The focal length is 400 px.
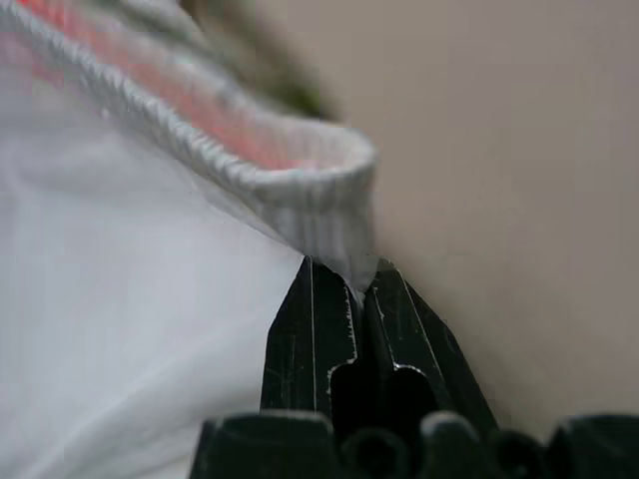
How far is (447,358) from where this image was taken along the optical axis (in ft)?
0.20

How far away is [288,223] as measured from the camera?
0.07 m

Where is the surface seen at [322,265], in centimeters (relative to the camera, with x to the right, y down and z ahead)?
(0.2, 0.5, 7.3)

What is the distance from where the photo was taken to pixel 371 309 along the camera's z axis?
6.8cm

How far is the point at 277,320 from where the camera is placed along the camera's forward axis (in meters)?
0.07

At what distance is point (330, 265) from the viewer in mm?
72

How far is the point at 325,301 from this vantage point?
68 millimetres

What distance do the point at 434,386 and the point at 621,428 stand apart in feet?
0.07

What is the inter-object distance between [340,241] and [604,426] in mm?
45

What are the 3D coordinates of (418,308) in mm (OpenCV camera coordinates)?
(18, 12, 68)

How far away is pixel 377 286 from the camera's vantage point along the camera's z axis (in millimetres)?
70

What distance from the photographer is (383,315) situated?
0.07m

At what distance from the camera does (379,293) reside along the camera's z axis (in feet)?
0.23

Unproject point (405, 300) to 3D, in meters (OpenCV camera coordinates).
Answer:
(0.016, 0.011, 0.069)

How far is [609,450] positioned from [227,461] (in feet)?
0.15
